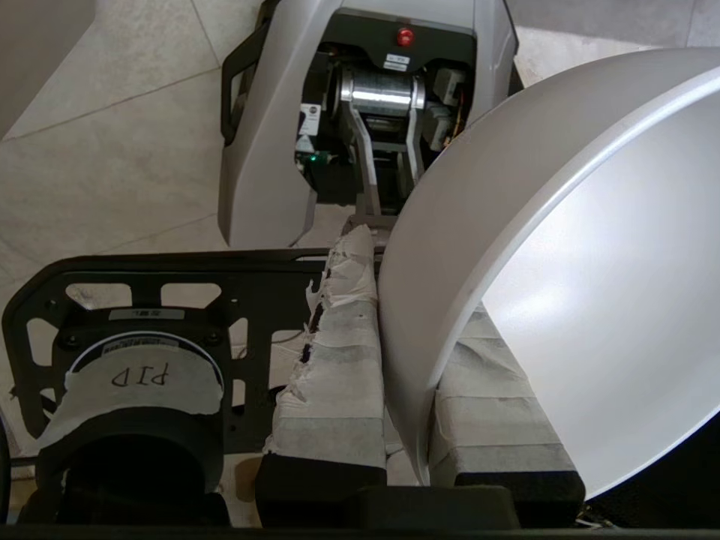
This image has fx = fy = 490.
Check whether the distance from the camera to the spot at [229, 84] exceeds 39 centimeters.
yes
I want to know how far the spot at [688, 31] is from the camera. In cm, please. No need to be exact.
119 centimeters
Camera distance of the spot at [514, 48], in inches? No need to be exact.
35 inches
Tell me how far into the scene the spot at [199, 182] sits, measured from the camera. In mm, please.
1186 millimeters
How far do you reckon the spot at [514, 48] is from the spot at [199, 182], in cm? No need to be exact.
75 centimeters
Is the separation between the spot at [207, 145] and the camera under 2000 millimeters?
yes
